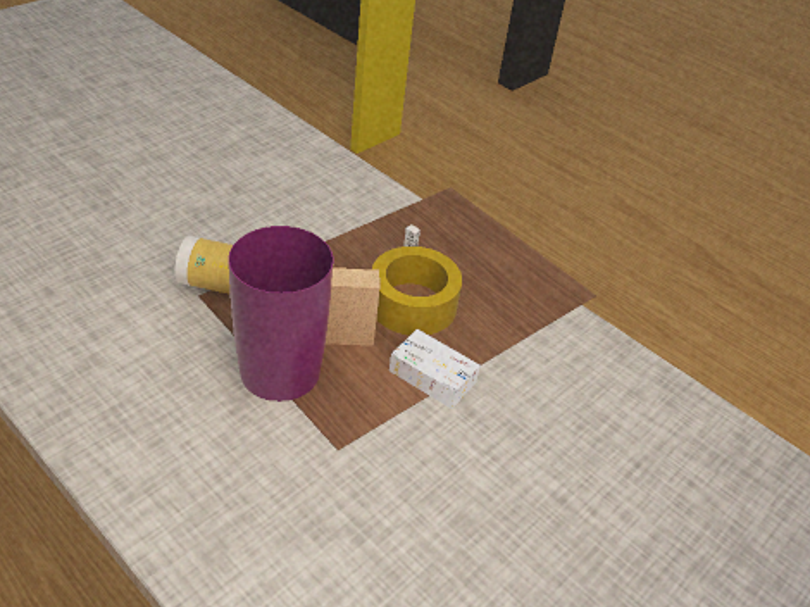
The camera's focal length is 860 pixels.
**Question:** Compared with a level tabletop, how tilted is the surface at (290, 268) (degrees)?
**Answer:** 89 degrees

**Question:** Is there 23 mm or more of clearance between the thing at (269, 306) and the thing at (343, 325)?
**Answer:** No

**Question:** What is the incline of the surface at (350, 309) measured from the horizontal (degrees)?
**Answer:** 90 degrees

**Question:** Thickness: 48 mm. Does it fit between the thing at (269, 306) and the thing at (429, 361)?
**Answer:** Yes

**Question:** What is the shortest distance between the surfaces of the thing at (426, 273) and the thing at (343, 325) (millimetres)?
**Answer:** 12 mm

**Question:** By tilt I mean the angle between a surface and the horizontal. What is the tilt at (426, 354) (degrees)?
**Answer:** 0 degrees

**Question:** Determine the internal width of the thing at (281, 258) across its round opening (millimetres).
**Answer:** 102 mm

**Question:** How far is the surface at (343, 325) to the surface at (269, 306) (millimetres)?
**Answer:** 168 mm

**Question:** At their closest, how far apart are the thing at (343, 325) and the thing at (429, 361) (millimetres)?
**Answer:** 37 mm

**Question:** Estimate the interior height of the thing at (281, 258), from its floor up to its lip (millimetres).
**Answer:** 164 mm

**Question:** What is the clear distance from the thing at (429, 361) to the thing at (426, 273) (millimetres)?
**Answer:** 17 mm

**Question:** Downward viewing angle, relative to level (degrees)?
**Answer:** 43 degrees

